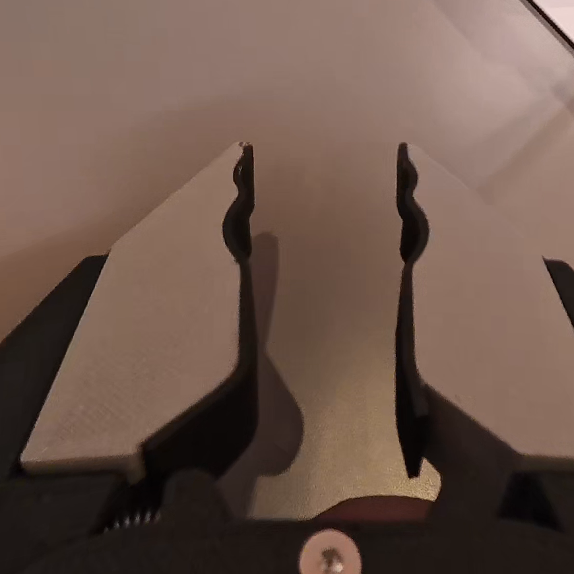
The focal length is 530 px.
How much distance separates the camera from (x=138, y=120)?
0.21 m

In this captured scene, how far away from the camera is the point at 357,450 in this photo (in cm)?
18.6

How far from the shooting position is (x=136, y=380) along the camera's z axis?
0.08 m

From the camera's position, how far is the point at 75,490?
0.217ft

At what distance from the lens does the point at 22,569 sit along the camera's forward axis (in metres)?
0.06

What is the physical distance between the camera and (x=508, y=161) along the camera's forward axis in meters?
0.24

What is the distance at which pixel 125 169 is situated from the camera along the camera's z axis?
204mm

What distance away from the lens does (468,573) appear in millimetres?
53
